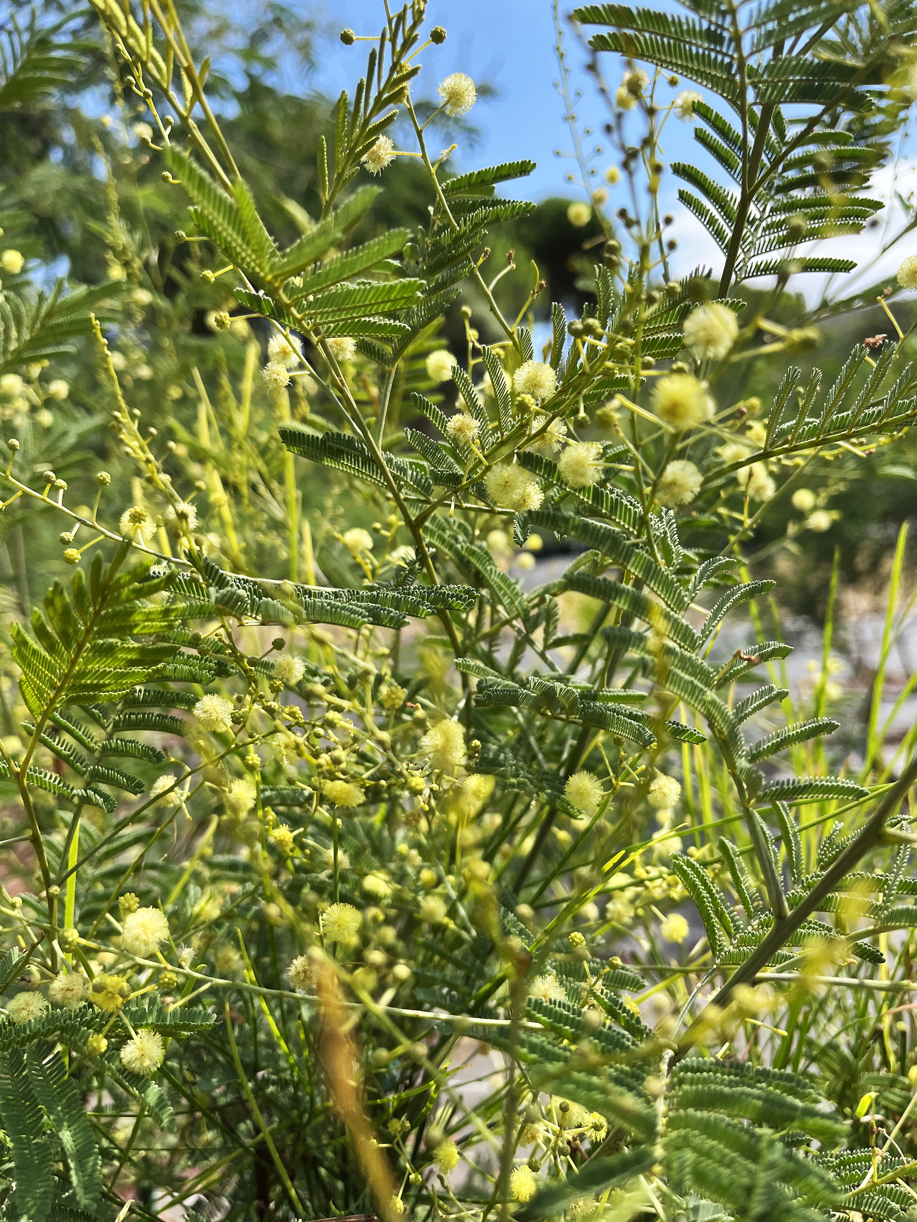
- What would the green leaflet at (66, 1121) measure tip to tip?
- about 0.042 meters
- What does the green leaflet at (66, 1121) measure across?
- about 0.008 meters
